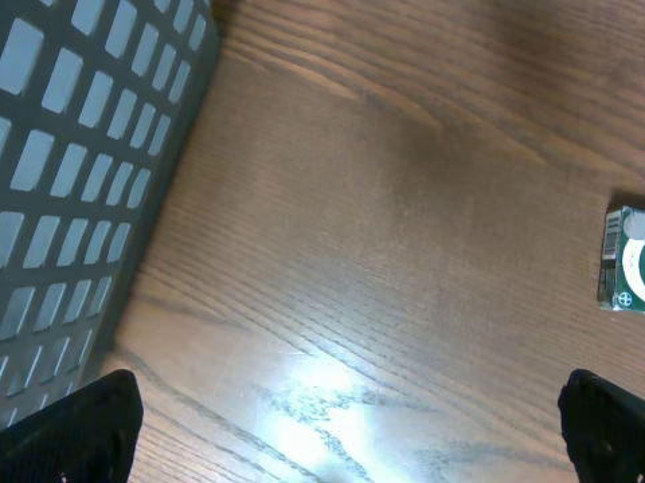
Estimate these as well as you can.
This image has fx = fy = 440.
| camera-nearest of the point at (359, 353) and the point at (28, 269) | the point at (28, 269) |
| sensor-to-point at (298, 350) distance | 30.8 centimeters |
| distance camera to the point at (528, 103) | 28.8 centimeters |
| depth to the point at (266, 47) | 32.6 centimeters |
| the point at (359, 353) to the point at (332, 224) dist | 9.1 centimeters |
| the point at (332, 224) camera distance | 30.9 centimeters |
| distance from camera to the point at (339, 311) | 30.4 centimeters |
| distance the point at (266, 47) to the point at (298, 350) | 22.3 centimeters |
